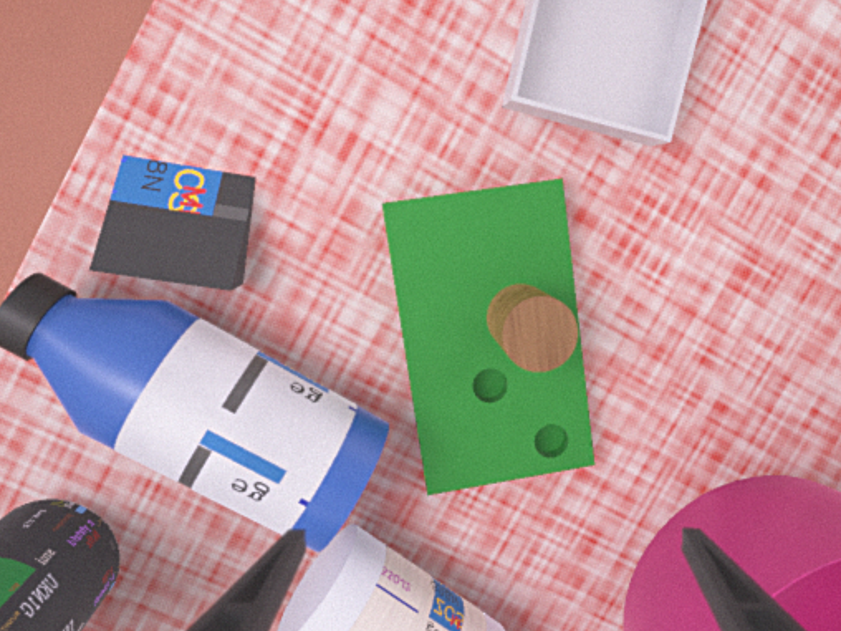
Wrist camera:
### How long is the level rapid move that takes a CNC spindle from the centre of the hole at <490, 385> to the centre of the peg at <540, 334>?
Around 0.032 m

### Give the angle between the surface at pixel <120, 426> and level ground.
Around 22°

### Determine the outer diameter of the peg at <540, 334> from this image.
Around 0.028 m

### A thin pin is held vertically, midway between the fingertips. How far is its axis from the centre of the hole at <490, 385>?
Around 0.027 m

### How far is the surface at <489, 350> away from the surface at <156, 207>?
Around 0.144 m

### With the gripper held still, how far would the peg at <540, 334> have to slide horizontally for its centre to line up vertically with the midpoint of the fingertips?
Around 0.040 m

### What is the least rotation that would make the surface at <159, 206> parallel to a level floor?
Around 28°

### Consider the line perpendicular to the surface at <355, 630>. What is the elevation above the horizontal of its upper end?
Around 80°

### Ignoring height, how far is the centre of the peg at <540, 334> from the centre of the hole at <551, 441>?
Around 0.057 m

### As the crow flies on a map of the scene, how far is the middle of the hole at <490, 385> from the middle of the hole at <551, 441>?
Around 0.038 m

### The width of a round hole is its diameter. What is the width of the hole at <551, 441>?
Around 0.015 m

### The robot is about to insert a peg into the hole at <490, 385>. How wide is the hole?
Around 0.015 m

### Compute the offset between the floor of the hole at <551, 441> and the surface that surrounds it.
Around 0.008 m

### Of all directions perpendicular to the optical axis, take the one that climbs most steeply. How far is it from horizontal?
Around 9°

